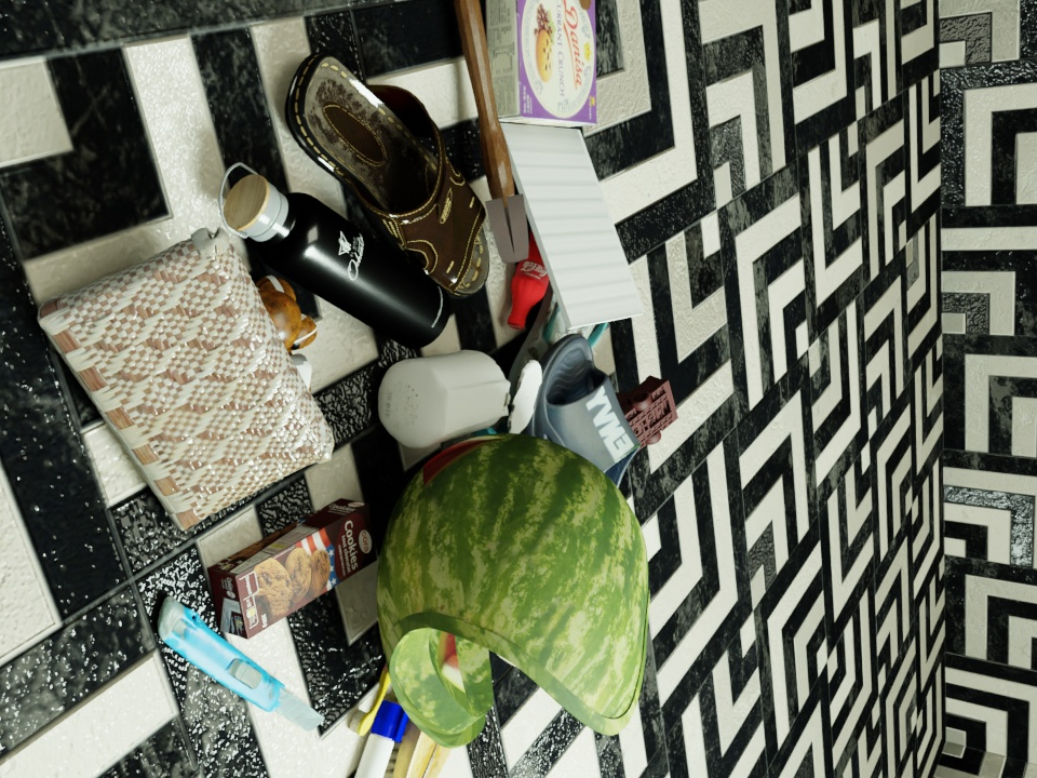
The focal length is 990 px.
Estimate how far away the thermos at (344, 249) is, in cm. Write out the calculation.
Edges: (222, 188), (442, 331)
True span parallel to the image plane ≈ 20.0 cm
Apparent span = sqrt((442 - 222)^2 + (331 - 188)^2) = 262 px
Distance from the camera = focal length * true span / apparent span = 990 * 20.0 / 262 = 75.6 cm
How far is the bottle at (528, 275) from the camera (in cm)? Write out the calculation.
Edges: (533, 232), (516, 329)
True span parallel to the image plane ≈ 9.9 cm
Apparent span = sqrt((533 - 516)^2 + (329 - 232)^2) = 98 px
Distance from the camera = focal length * true span / apparent span = 990 * 9.9 / 98 = 100.0 cm
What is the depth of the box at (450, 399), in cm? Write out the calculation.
Edges: (377, 407), (542, 382)
True span parallel to the image plane ≈ 14.8 cm
Apparent span = sqrt((542 - 377)^2 + (407 - 382)^2) = 167 px
Distance from the camera = focal length * true span / apparent span = 990 * 14.8 / 167 = 87.7 cm
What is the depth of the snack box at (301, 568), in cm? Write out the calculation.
Edges: (216, 609), (370, 528)
True span parallel to the image plane ≈ 13.5 cm
Apparent span = sqrt((370 - 216)^2 + (609 - 528)^2) = 174 px
Distance from the camera = focal length * true span / apparent span = 990 * 13.5 / 174 = 76.8 cm
